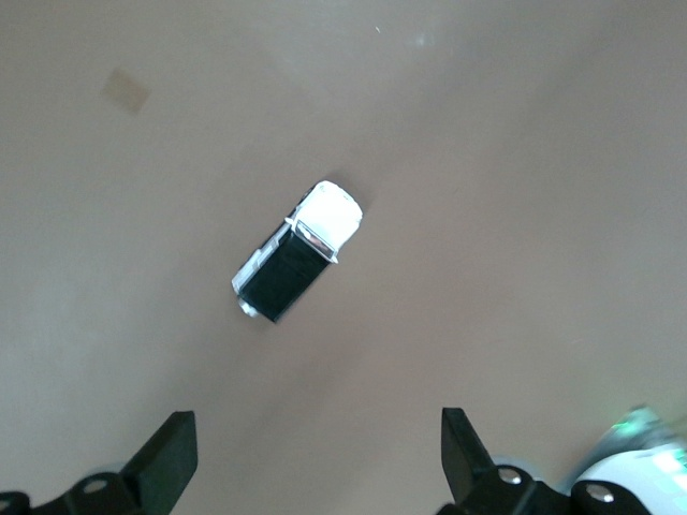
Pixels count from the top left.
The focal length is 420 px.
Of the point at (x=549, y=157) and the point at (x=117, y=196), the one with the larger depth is the point at (x=549, y=157).
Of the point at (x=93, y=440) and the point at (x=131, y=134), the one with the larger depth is the point at (x=93, y=440).
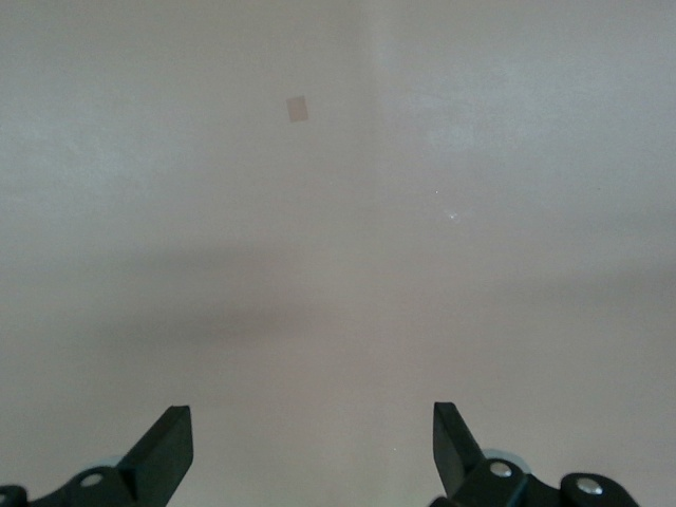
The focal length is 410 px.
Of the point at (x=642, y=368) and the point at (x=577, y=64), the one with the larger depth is the point at (x=642, y=368).
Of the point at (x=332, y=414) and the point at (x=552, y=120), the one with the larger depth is the point at (x=332, y=414).
